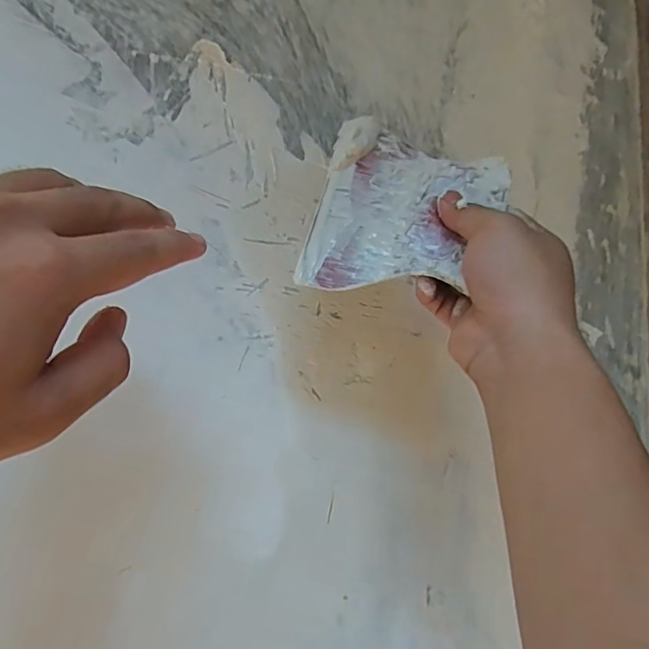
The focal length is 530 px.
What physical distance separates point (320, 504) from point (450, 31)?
0.399 metres

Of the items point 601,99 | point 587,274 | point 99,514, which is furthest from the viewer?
point 601,99

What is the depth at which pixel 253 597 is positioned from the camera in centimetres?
29.8

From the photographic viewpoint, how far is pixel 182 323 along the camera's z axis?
11.75 inches

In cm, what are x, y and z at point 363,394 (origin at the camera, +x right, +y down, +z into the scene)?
(2.6, 4.7, 35.7)

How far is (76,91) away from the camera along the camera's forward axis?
283 mm

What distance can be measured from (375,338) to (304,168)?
125mm

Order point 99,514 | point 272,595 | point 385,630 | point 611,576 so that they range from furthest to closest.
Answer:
point 385,630 > point 272,595 > point 99,514 > point 611,576

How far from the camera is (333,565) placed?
327 mm

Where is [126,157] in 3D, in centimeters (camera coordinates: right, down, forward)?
(-11.0, -9.3, 29.3)

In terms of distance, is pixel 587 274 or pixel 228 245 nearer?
pixel 228 245

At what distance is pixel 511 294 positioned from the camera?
0.233m

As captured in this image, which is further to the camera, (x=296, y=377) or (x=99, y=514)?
(x=296, y=377)

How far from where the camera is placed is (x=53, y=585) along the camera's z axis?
251 mm

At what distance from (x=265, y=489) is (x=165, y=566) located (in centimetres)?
6.7

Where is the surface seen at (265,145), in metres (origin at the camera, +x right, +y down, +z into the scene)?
(-0.039, -0.116, 0.343)

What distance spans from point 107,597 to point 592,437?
235 millimetres

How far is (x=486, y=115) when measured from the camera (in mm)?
468

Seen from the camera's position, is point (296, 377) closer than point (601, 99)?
Yes

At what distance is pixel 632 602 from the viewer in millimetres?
178

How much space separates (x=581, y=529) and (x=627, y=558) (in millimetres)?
16

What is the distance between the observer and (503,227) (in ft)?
0.817

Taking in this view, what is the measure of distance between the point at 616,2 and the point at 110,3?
0.581 meters
